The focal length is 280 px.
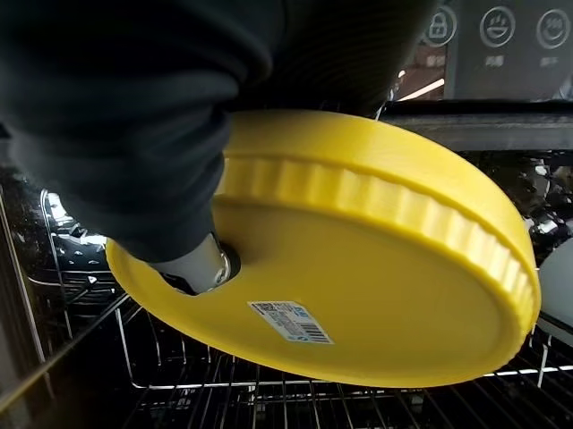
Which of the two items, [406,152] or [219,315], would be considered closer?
[406,152]

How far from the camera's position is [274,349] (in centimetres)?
22.1

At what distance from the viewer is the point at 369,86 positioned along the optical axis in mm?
86

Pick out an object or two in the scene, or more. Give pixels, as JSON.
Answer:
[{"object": "yellow plate", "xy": [376, 269]}]

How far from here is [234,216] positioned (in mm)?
102

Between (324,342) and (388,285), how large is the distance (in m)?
0.095

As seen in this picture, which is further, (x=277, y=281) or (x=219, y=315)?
(x=219, y=315)

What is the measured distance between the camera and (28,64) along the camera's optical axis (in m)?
0.037

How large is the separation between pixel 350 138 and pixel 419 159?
0.90 inches

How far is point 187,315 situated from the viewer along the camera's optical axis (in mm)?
199

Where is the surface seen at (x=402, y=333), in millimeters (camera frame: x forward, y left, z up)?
(158, -72, -58)

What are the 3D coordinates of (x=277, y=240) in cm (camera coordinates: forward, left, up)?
(11.0, -0.1, -0.4)

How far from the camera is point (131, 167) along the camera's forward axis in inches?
1.93

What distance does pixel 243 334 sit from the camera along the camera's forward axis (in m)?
0.212

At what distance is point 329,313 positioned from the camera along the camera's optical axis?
0.158 m

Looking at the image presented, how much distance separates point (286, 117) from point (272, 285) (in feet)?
0.281

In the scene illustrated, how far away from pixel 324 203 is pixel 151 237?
0.048 m

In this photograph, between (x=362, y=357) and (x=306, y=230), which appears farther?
(x=362, y=357)
